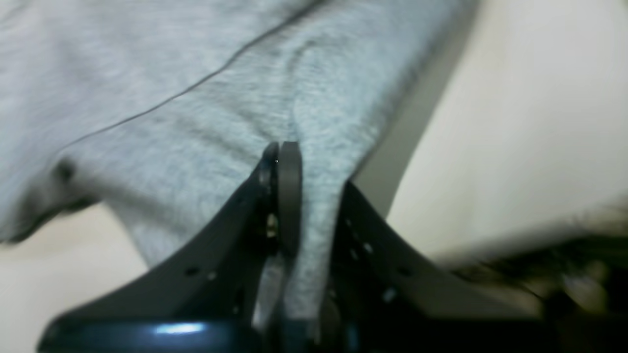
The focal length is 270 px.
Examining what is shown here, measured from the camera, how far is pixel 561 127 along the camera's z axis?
4.47 inches

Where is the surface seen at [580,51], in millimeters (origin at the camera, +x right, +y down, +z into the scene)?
(118, -56, 117)

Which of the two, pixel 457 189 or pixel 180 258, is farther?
pixel 457 189

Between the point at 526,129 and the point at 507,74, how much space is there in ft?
0.09

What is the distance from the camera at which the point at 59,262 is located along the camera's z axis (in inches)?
5.67

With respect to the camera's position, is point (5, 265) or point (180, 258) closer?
point (180, 258)

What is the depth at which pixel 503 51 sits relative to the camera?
12.5 centimetres

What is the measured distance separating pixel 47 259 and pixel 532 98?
0.842ft

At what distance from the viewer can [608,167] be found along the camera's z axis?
10.8cm

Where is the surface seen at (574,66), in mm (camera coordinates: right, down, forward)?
(114, -49, 116)

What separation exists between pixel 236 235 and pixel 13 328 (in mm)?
170

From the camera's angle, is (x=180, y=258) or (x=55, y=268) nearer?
(x=180, y=258)

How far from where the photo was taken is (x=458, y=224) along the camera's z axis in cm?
11.5

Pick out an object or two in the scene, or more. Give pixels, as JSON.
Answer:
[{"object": "T-shirt", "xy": [196, 122]}]

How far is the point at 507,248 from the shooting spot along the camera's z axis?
0.365 ft

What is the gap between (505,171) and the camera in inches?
4.52

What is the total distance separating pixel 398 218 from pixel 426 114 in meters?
0.05

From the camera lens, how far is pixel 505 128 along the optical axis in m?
0.12
